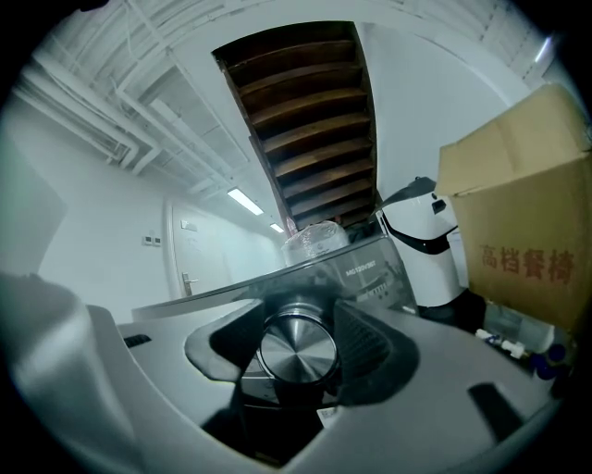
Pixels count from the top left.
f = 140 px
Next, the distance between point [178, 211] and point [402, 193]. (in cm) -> 242 cm
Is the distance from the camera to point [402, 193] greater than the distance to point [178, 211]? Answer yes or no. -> No
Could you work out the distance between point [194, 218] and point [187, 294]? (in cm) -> 110 cm
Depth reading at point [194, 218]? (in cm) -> 179 cm
